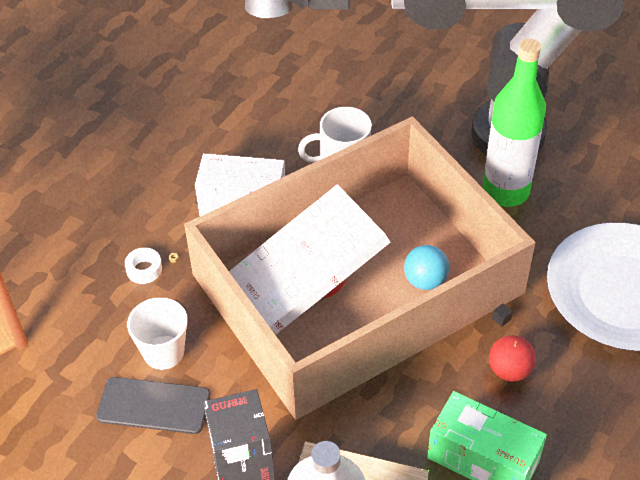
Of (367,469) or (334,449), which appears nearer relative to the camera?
(334,449)

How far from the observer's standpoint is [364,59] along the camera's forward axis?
2.009 metres

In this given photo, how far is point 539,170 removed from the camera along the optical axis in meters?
1.833

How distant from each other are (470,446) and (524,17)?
94.7 centimetres

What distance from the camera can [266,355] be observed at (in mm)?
1533

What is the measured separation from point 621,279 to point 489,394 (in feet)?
0.954

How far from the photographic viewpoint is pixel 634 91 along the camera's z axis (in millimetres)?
1946

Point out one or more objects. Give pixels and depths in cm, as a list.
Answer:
- box (484, 442): 143.8 cm

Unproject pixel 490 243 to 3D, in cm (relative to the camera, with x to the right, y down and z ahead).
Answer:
(25.4, 0.5, 167.9)

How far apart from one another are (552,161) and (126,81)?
29.52 inches

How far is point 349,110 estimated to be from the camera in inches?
71.16

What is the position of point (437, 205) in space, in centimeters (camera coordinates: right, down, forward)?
(18.6, -5.5, 178.0)

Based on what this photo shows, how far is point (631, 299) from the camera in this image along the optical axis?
1.663 meters

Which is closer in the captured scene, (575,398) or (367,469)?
(367,469)

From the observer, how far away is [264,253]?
5.421ft

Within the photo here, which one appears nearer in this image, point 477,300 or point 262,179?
point 477,300

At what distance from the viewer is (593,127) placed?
6.211 ft

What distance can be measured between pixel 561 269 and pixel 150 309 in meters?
0.611
